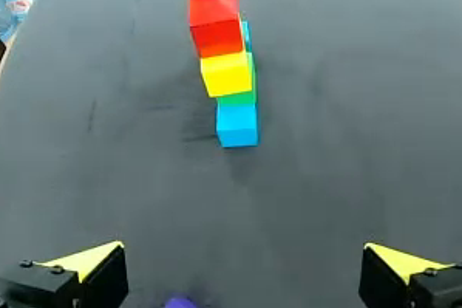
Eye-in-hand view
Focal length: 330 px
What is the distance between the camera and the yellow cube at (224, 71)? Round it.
about 21 centimeters

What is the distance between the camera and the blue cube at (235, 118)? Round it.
about 25 centimeters

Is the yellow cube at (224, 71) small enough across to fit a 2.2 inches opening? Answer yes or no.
yes

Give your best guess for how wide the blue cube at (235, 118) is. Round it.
about 3 centimeters

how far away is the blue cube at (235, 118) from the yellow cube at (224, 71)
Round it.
about 5 centimeters

